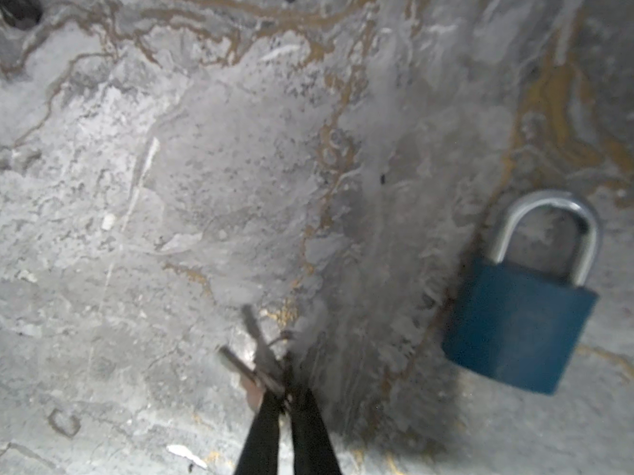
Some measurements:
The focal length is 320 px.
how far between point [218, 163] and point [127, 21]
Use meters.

0.046 meters.

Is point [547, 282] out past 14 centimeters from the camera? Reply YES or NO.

NO.

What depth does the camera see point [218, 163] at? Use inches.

3.5 inches.

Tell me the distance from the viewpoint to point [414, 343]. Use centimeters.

9.1 centimeters.

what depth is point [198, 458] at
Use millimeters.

109 millimeters.

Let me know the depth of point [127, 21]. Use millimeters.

84 millimeters.

